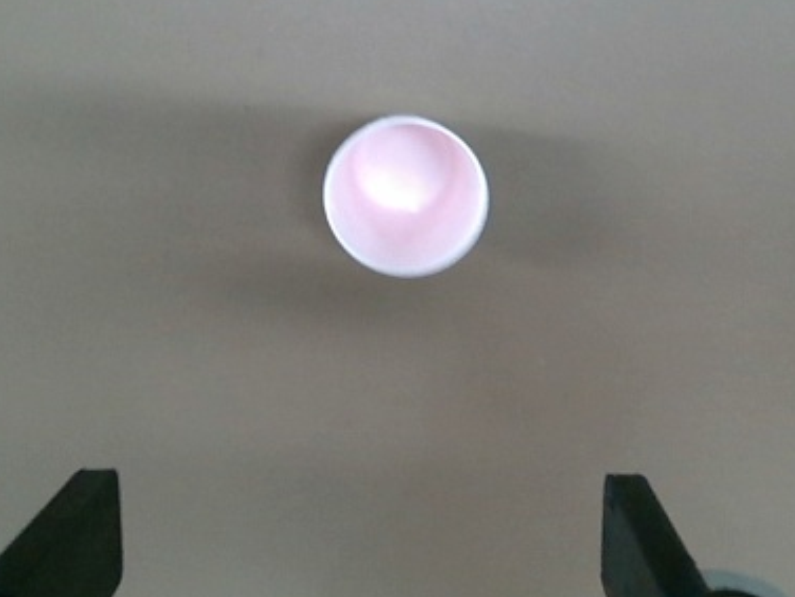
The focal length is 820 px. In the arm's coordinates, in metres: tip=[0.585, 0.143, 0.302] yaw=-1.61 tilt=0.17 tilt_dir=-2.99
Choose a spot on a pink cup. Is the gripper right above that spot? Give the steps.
Pink cup: pixel (403, 188)
Going straight down, the gripper lands at: (381, 161)
Error right in the picture ≈ 0.013 m
Error up in the picture ≈ -0.016 m
Picture right, in the arm's axes = (cos(yaw), sin(yaw)) = (cos(-1.61), sin(-1.61)) = (-0.039, -0.999)
Picture up, in the arm's axes = (-sin(yaw), cos(yaw)) = (0.999, -0.039)
Move = error right * picture right + error up * picture up = 0.013 * (-0.039, -0.999) + (-0.016) * (0.999, -0.039) = (-0.016, -0.012) m
Goal = tip + move = (0.585, 0.143) + (-0.016, -0.012) = (0.569, 0.131) m
Distance to move = sqrt((-0.016)^2 + (-0.012)^2) = 0.02000 m
Lined up (within 0.02 m)? 0.02000 >= 0.02, so no
